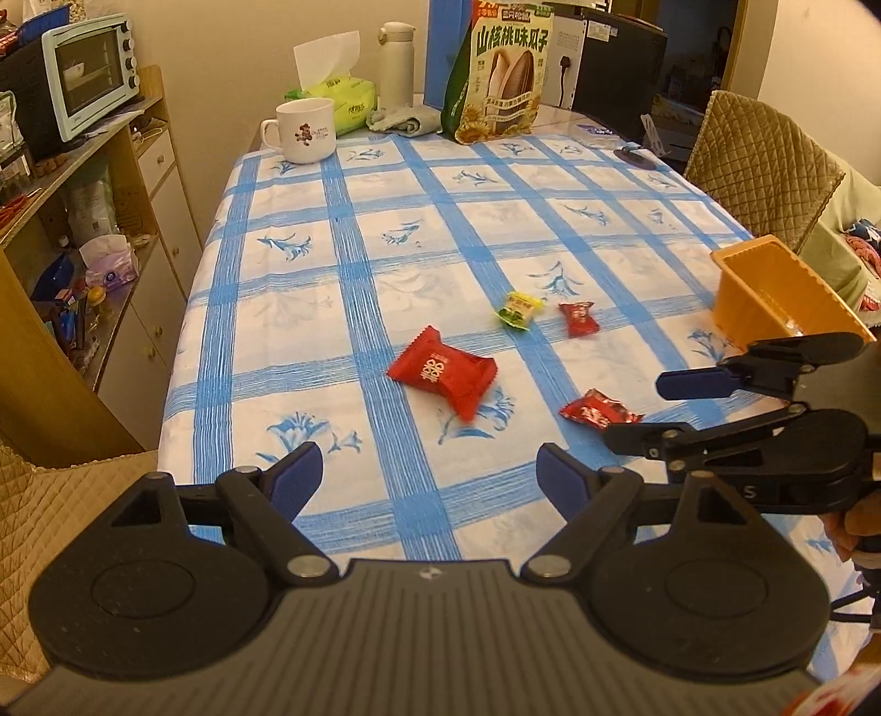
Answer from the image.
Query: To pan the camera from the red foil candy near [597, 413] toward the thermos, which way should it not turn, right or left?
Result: Right.
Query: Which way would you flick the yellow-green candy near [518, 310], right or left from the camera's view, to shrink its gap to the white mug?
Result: Left.
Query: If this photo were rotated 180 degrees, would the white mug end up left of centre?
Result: No.
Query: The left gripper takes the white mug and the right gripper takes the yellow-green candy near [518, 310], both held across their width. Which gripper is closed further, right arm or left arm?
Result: Right arm.
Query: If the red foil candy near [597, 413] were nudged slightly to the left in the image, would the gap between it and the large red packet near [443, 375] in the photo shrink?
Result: Yes.
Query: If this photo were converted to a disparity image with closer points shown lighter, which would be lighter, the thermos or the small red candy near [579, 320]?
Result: The small red candy.
